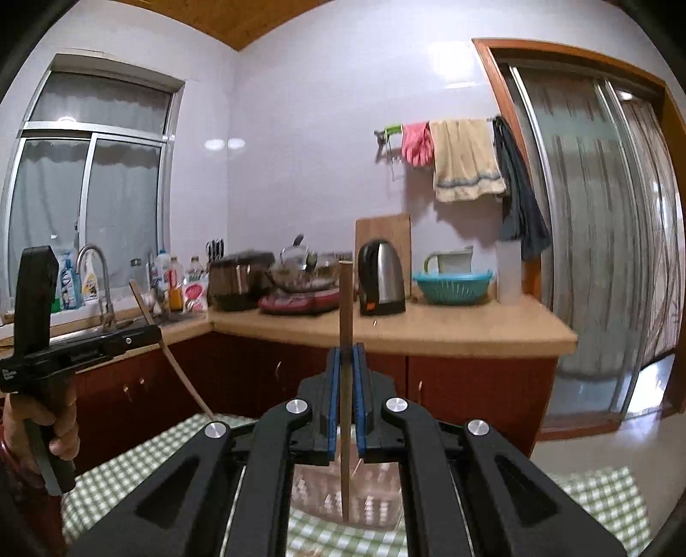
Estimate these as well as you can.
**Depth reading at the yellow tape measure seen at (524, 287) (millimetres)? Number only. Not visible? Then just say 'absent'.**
absent

